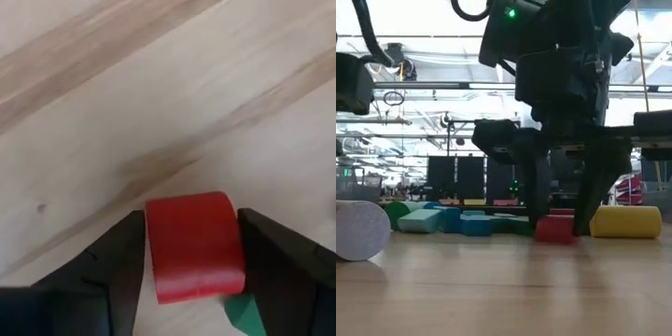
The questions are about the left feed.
Q1. How wide is the small red block at (194, 245) from the gripper's point of view (inches)? Roughly is fine.
A1. 1 inch.

